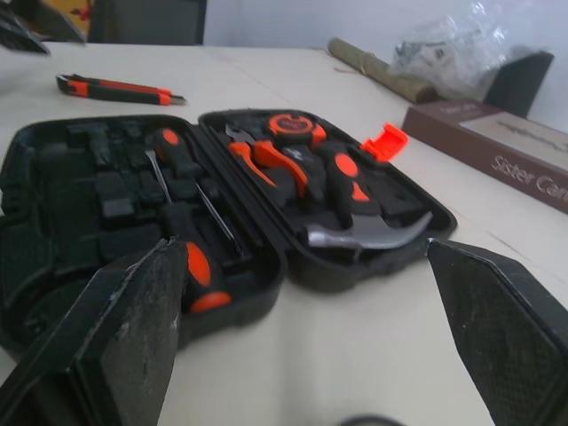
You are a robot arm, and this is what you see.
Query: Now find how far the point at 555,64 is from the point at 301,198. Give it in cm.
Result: Roughly 54.9 cm.
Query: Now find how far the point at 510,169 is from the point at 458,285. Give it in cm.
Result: Roughly 40.9 cm.
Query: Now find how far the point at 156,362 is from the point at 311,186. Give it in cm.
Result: Roughly 22.7 cm.
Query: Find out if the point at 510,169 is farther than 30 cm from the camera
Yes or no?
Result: Yes.
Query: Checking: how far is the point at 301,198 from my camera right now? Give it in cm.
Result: I'd say 28.8 cm.
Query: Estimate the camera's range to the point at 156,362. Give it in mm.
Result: Maybe 71 mm.
